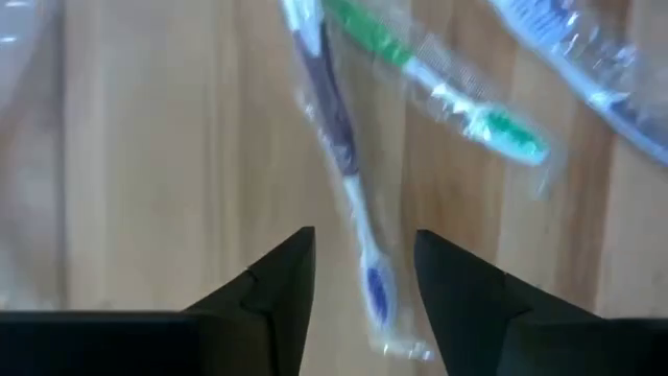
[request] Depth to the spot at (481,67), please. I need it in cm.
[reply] approx. 13.8 cm
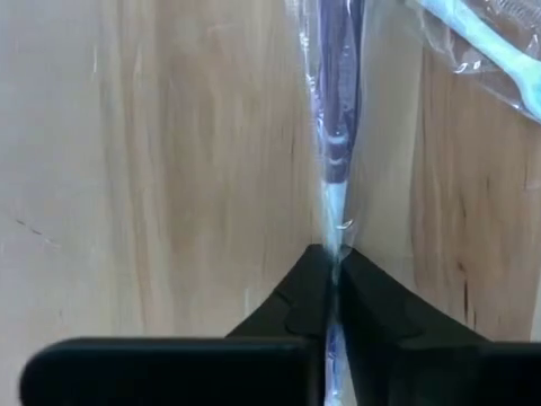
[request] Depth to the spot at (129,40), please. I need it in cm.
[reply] approx. 8.3 cm
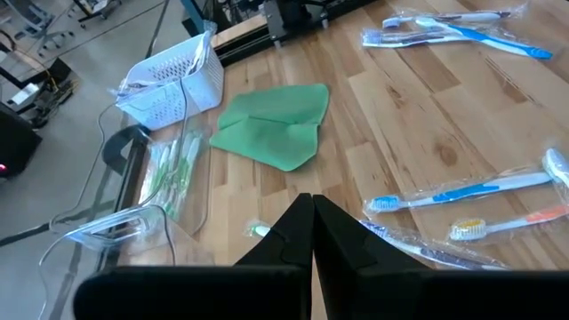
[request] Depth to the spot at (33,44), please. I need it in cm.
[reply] approx. 415.5 cm
